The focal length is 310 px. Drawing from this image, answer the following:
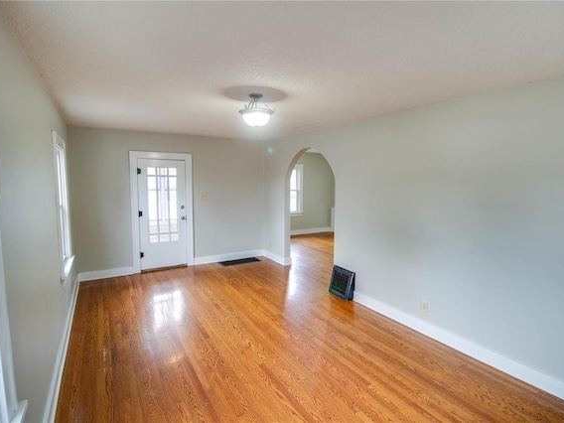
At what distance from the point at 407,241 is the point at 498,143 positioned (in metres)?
1.29

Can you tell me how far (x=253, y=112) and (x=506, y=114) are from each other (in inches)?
83.5

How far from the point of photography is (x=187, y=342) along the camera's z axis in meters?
3.07

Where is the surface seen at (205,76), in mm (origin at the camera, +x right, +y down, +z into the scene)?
(-576, -1009, 2344)

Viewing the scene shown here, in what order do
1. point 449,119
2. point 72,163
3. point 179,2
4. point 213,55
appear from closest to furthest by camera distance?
point 179,2 < point 213,55 < point 449,119 < point 72,163

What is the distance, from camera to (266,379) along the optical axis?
2.50m

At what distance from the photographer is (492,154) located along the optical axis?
8.58 ft

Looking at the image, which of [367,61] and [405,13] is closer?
[405,13]

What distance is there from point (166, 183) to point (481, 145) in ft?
15.0

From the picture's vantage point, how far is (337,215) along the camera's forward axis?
14.2ft

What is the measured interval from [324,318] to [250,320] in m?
0.85

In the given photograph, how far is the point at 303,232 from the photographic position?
9.24m

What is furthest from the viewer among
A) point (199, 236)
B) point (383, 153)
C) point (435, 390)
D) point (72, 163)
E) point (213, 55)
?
point (199, 236)

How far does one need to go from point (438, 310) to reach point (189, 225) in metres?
4.13

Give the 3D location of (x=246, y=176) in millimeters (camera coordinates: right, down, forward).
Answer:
(-686, -689, 6089)

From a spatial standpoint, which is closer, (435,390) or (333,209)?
(435,390)

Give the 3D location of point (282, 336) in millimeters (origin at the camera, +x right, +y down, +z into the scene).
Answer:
(6, 1276, 3186)

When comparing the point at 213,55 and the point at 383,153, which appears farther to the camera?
the point at 383,153

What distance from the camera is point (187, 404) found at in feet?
7.32

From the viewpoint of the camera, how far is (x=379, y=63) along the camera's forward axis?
204 cm

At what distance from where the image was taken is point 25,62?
6.45ft

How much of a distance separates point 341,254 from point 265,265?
186 centimetres

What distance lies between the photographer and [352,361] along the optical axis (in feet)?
8.97
